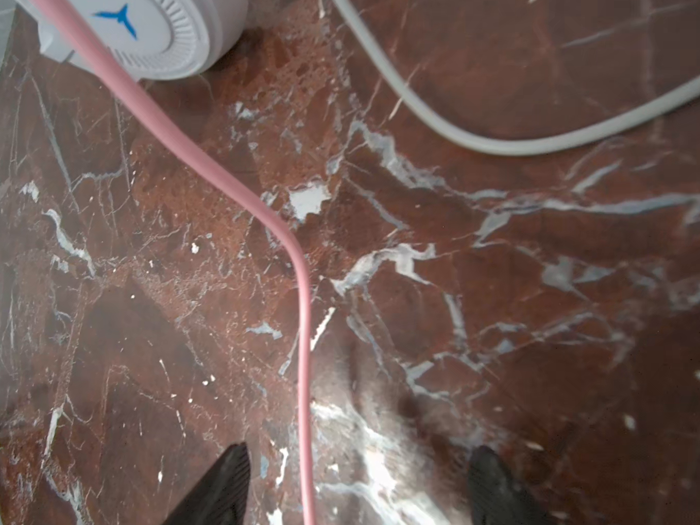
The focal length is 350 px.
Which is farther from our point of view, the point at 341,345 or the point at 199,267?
the point at 199,267

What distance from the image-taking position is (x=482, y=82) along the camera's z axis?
114 mm

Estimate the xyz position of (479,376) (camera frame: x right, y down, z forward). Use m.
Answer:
(0.040, 0.033, 0.106)

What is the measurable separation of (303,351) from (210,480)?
0.064 metres

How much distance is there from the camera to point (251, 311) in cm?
16.2

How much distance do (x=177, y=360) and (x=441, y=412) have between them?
0.469 feet

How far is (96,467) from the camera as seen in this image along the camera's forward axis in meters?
0.223

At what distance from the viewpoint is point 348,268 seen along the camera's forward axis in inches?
5.32

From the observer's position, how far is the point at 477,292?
10.9cm

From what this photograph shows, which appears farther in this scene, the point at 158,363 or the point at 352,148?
the point at 158,363

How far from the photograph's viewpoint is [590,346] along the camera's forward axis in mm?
92

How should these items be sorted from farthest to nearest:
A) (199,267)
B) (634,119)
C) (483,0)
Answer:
(199,267) → (483,0) → (634,119)

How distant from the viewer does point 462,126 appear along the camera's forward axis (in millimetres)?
116

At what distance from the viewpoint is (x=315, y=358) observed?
140 mm

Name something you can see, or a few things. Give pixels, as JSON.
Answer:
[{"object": "pink cable", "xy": [303, 293]}]

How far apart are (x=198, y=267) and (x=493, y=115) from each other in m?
0.155

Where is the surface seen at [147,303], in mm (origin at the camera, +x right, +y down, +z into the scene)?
(-120, 23, 209)

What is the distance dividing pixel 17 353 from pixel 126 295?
19.1cm
